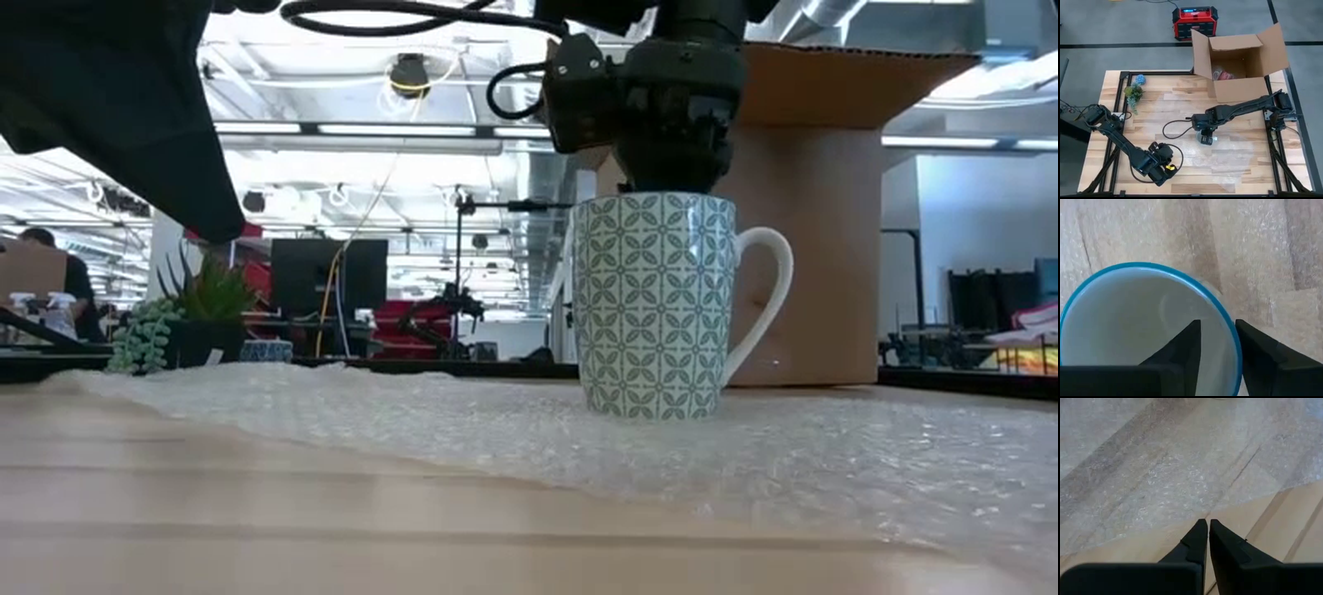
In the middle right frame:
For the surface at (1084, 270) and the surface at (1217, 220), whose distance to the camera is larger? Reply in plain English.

The surface at (1084, 270).

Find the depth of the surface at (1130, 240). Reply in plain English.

Somewhere near 184 mm.

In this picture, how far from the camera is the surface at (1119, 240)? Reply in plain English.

The surface at (1119, 240) sits about 186 mm away.

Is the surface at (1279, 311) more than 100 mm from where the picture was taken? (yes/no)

Yes

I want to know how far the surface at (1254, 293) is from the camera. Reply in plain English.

Approximately 171 mm.

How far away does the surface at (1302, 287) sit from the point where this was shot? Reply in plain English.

It's about 163 mm away.

